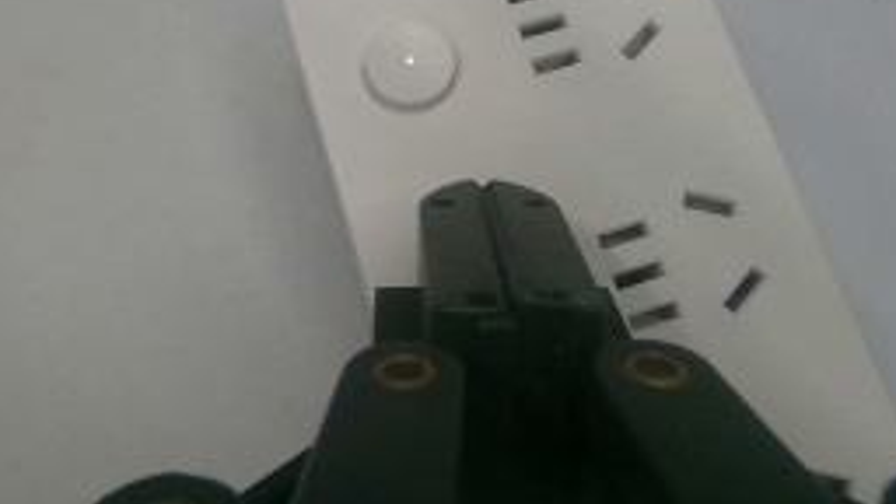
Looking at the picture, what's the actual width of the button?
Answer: around 14 millimeters
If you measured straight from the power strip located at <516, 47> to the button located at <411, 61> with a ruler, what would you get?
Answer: around 17 millimeters
